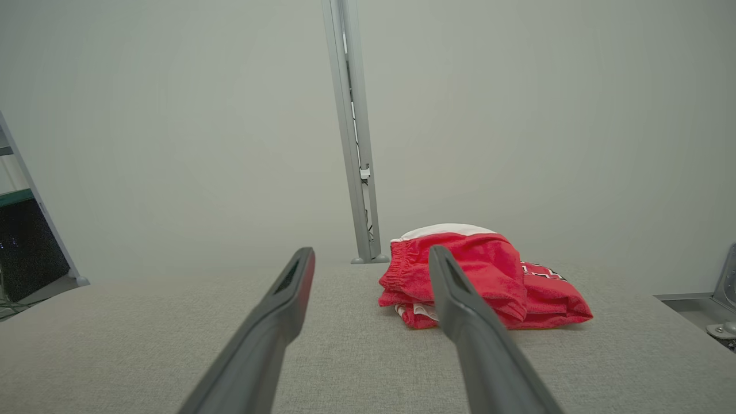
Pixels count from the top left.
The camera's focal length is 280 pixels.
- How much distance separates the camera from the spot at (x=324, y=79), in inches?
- It's 25.7 inches away.
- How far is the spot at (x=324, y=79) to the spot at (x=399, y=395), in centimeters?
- They're about 62.8 centimeters apart.
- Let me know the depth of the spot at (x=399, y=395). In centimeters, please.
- It's about 24.1 centimeters away.
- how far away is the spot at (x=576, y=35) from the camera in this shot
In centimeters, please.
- Close to 56.9 centimeters.
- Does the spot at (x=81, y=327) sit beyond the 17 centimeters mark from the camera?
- yes
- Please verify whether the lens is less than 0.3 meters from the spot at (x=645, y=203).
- no
